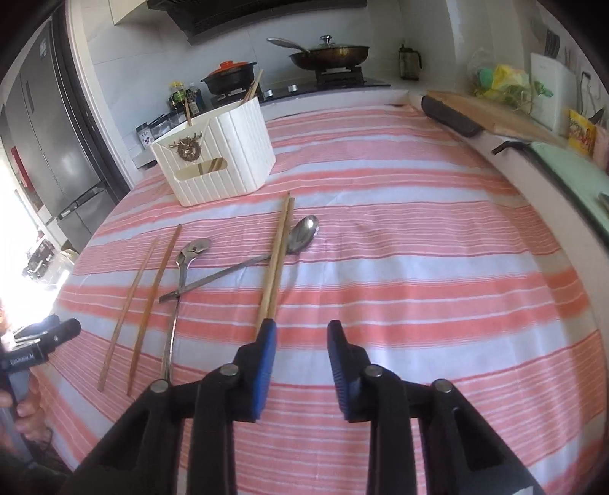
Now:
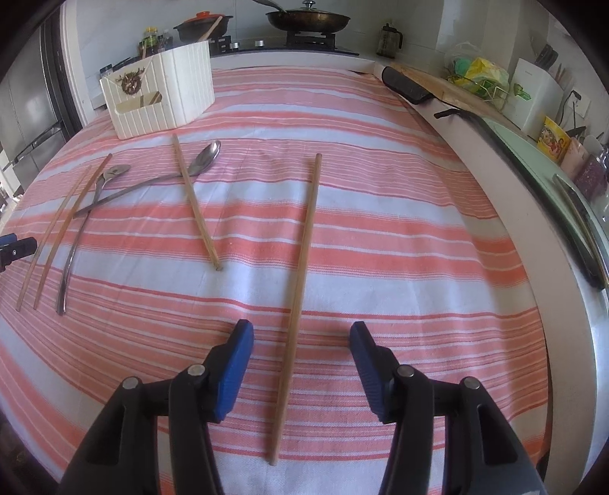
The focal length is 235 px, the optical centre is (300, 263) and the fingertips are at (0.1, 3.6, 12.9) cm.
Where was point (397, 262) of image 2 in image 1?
[497, 322]
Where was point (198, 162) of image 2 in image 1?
[295, 239]
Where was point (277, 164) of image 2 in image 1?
[376, 236]
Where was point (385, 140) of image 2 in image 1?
[456, 189]
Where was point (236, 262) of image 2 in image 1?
[372, 348]
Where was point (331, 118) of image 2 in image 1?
[402, 172]
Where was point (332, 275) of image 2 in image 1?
[451, 346]
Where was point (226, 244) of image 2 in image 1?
[357, 331]
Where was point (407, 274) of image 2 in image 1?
[505, 331]
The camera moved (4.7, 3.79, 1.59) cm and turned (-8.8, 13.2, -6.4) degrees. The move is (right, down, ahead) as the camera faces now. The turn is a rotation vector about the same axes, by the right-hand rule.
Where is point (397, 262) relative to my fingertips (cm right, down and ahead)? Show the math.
In image 1: (497, 322)
Lens distortion: too large to triangulate
Estimated depth ~ 14.8 cm
Right of the camera ~ 6.6 cm
Down from the camera ~ -0.1 cm
From the fingertips = (right, down, depth) - fingertips = (6.6, -0.1, 14.8) - (0.1, 3.6, 12.9) = (6.5, -3.7, 1.9) cm
Between the fingers? no
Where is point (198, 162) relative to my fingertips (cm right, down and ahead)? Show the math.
In image 1: (295, 239)
Lens distortion: too large to triangulate
Estimated depth ~ 18.9 cm
Right of the camera ~ -9.5 cm
Down from the camera ~ -9.4 cm
From the fingertips = (right, down, depth) - fingertips = (-9.5, -9.4, 18.9) - (0.1, 3.6, 12.9) = (-9.6, -13.0, 6.0) cm
Between the fingers? no
